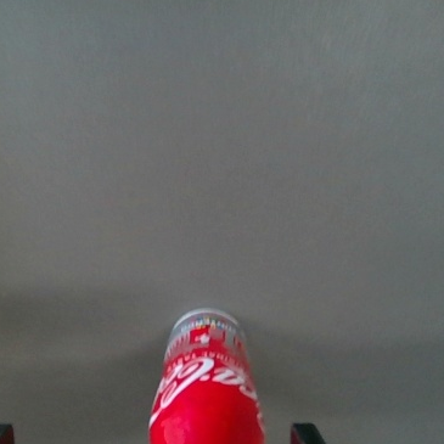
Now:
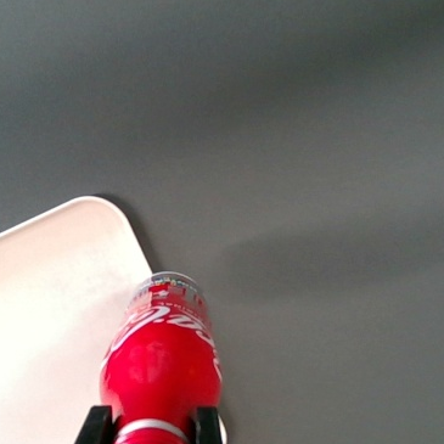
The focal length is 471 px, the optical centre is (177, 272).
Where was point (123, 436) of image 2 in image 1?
moved
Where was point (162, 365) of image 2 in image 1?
moved
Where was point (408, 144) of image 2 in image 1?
out of view
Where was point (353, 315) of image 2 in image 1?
[153, 157]
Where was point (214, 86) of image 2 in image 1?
out of view
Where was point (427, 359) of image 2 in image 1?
[238, 248]
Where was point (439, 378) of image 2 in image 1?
[248, 280]
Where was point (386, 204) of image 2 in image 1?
[228, 7]
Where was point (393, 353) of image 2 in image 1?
[195, 227]
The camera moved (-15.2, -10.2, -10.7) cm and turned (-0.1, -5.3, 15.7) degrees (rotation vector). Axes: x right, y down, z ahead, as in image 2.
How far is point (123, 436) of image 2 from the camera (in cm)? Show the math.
Match in image 1: it moved, so can't triangulate
Depth by eye ≈ 13.1 cm
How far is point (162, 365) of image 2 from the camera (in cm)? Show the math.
Match in image 1: it moved, so can't triangulate
Depth by eye ≈ 15.9 cm
